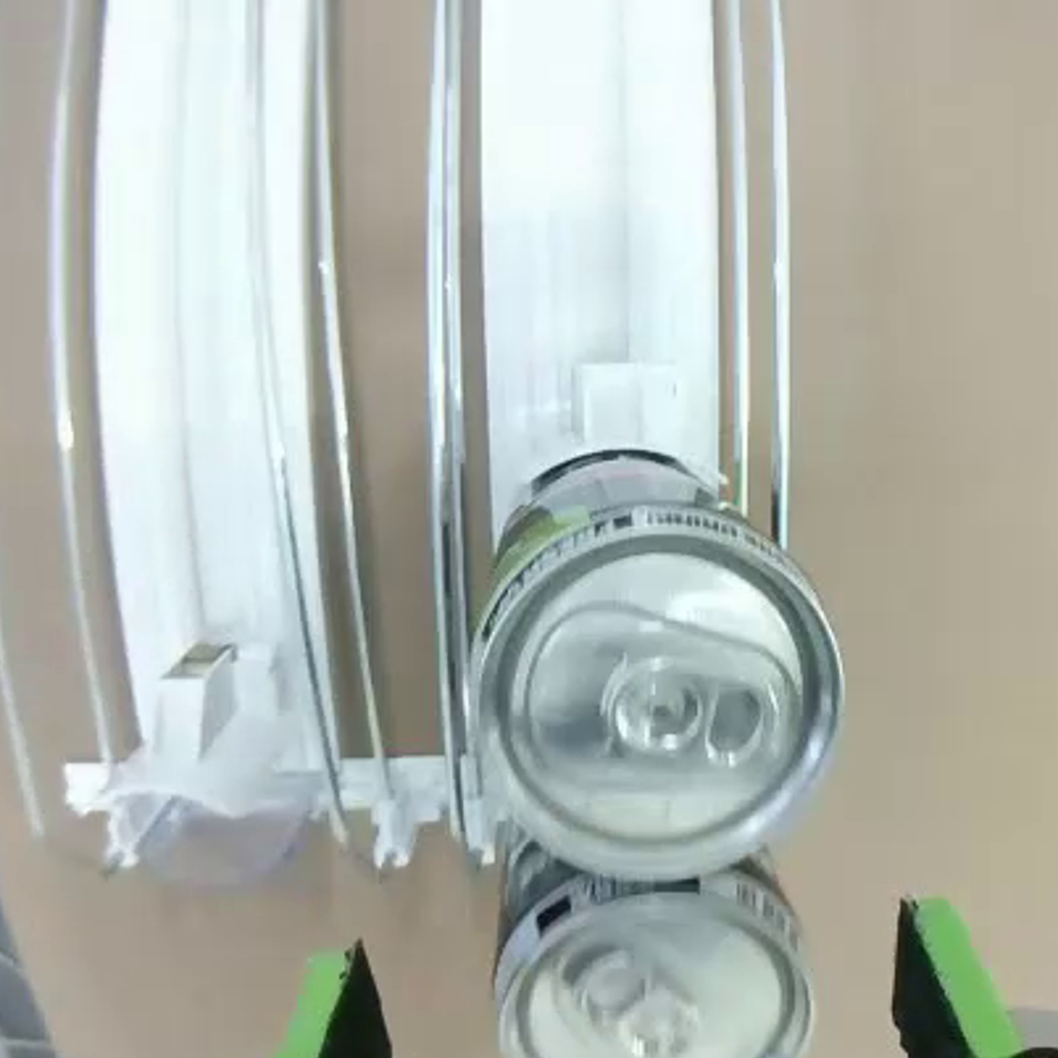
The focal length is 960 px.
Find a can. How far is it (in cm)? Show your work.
Pixel: (654, 664)
Opposite edges: (472, 664), (840, 664)
Size in pixels = 840 - 472 = 368 px
True size ≈ 5.4 cm
Depth = focal length × true size / size in pixels = 960 × 5.4 / 368 = 14.1 cm
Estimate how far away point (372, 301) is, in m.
0.254
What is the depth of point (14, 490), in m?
0.264
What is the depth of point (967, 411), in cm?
27.2
